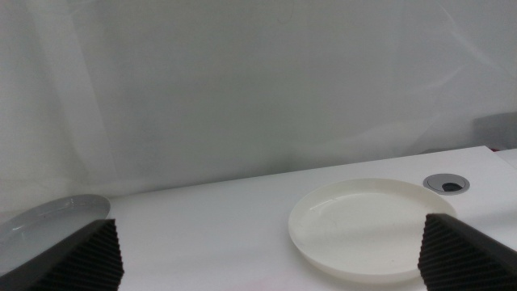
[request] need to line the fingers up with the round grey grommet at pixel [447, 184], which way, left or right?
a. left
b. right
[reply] b
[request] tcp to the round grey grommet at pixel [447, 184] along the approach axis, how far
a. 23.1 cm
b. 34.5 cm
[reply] b
